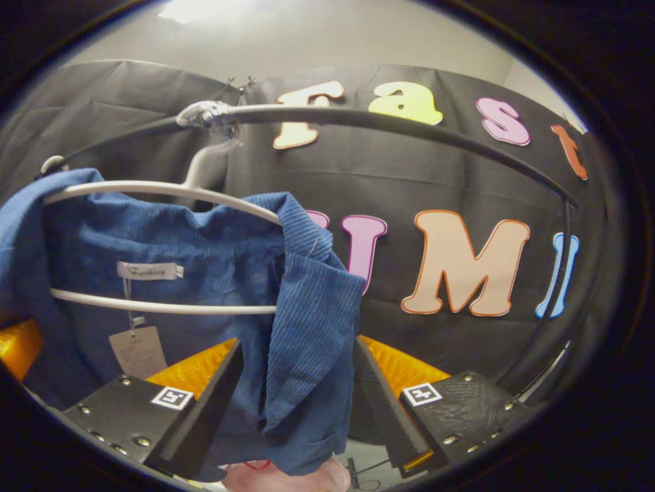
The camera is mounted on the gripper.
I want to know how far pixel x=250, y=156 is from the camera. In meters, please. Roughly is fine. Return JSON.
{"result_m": 0.72}
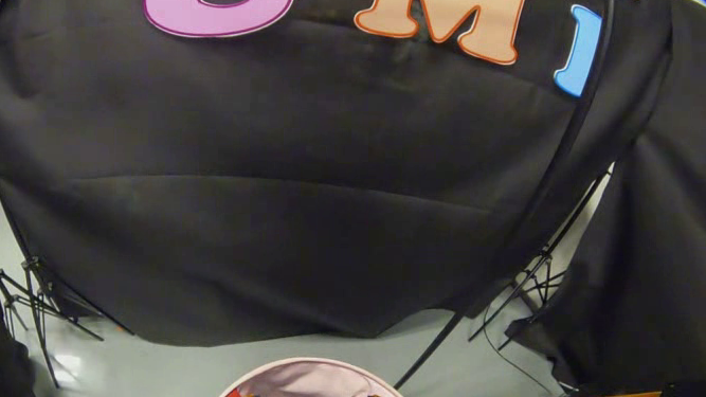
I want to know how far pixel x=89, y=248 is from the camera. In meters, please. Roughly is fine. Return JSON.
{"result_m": 0.55}
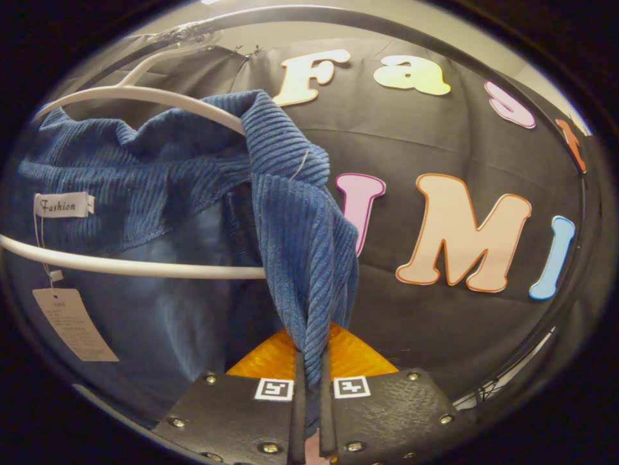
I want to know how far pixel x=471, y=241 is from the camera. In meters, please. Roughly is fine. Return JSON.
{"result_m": 0.38}
